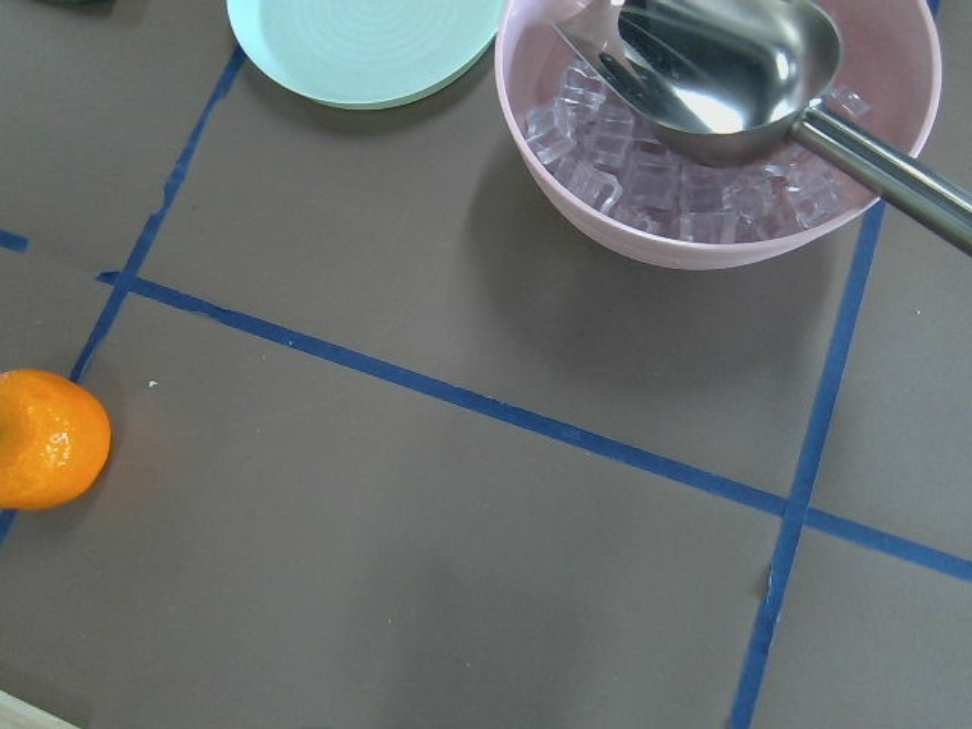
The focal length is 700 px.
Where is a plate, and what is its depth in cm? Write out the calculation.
Position in the image: (350, 53)
Edges: (248, 54), (479, 54)
Apparent size = 479 - 248 = 231 px
Actual size ≈ 14.6 cm
Depth = focal length * actual size / apparent size = 700 * 14.6 / 231 = 44.2 cm
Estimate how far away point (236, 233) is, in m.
0.426
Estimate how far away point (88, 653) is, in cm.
37.4
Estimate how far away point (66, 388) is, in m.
0.375
